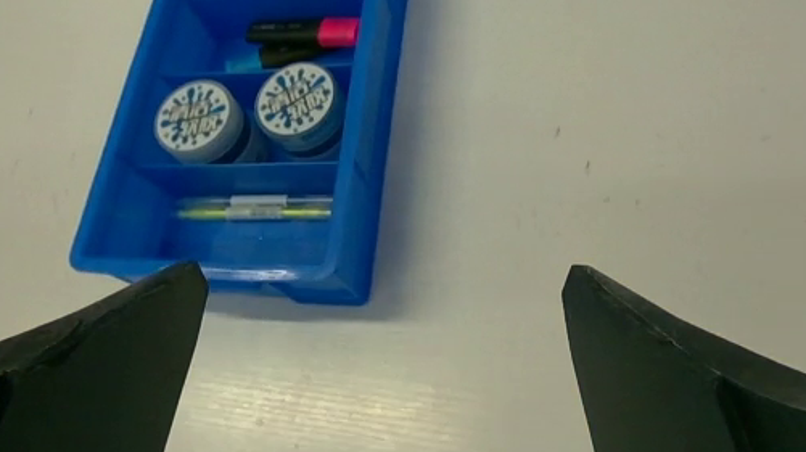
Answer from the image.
- Please report the distance between the fingertips and the blue tray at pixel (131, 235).
- Approximately 386 mm.
